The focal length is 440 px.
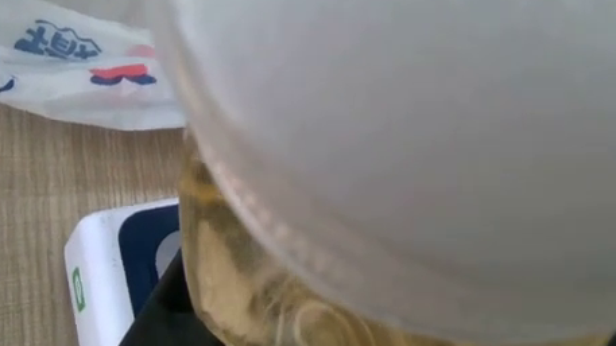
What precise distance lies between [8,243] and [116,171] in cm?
5.8

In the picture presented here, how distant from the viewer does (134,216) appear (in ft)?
0.566

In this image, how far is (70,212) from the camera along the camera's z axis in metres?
0.213

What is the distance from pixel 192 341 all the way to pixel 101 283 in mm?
92

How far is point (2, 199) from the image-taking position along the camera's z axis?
0.201 metres

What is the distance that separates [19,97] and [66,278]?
0.269 feet

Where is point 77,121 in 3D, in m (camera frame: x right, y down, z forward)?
(-0.109, -0.024, 0.215)

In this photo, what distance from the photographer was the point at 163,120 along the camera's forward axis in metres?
0.240

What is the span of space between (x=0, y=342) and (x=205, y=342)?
0.150 metres

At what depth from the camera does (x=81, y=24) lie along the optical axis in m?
0.250

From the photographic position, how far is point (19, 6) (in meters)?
0.236

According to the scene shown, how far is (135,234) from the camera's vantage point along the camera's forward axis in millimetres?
170

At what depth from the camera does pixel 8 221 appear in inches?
7.80

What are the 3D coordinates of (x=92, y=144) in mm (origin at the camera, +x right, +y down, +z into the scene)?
(-111, -14, 232)

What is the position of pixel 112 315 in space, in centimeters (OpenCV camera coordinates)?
(-6.8, 5.0, 15.3)

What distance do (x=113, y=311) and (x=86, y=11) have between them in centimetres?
18.2

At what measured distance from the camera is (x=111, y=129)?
24.0cm
